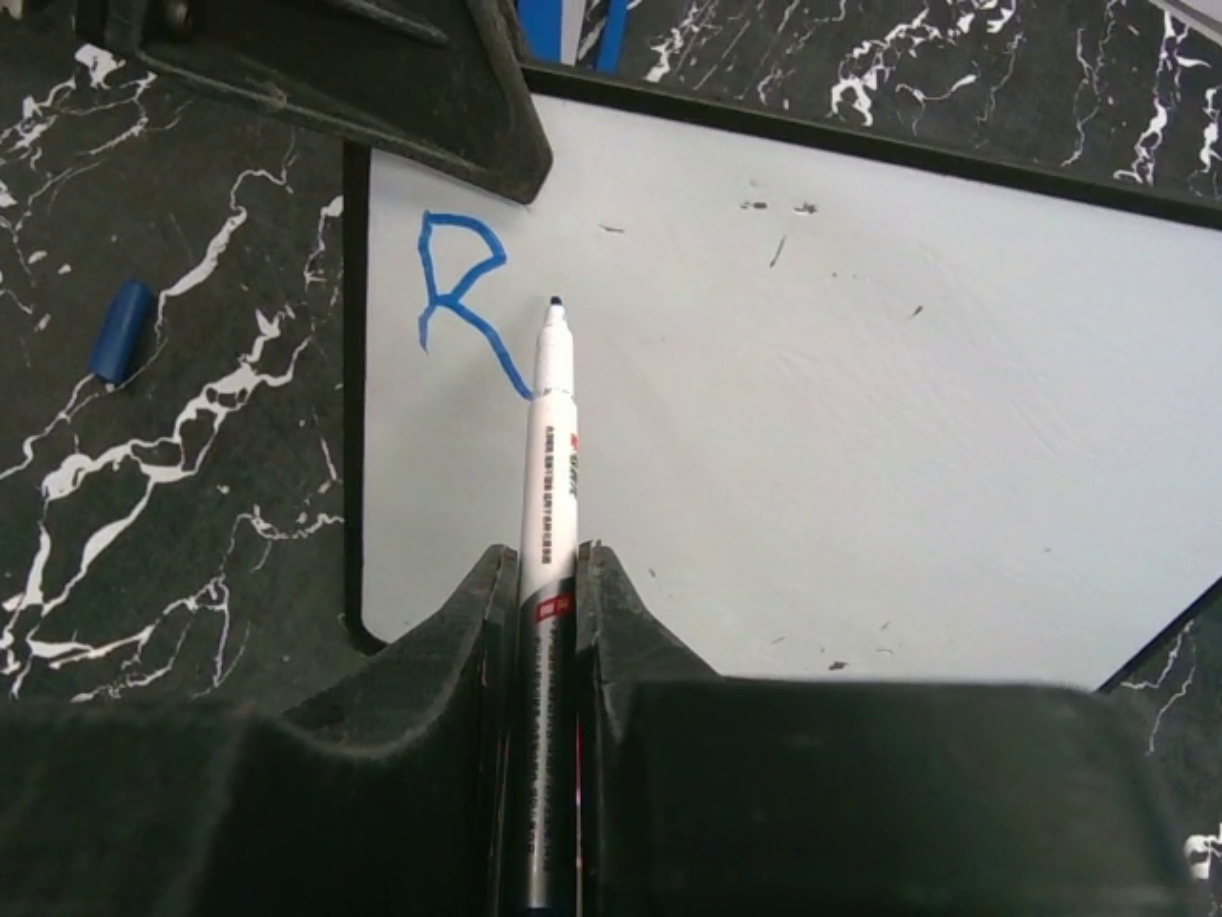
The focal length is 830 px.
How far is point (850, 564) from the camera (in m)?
0.279
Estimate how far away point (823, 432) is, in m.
0.239
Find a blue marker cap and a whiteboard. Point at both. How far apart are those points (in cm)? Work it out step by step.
Blue marker cap: at (132, 304), depth ≈ 32.4 cm
Whiteboard: at (969, 402), depth ≈ 23.0 cm
Gap in the image plane ≈ 29.0 cm
Depth gap = 32.4 - 23.0 = 9.4 cm
Total distance = √(gap in the image plane² + depth gap²) = √(29.0² + 9.4²) = 30.5 cm
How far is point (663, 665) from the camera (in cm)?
9.0
